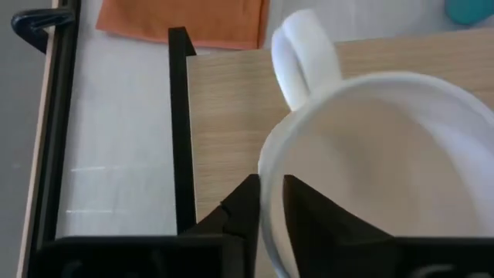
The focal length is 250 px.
Question: In a y-up frame laid over the photo, is the y component of the offset vector from the white mug near (383, 137) toward the handle near (306, 64) negative or positive?
Answer: positive

Question: Suppose a bug flipped the camera feed horizontally. Would the white mug near (383, 137) then show up to the left or right of the handle near (306, 64)?
Answer: left

Question: In a mirrored copy of this image, which would be further right, the white mug near (383, 137) or the handle near (306, 64)?
Answer: the handle

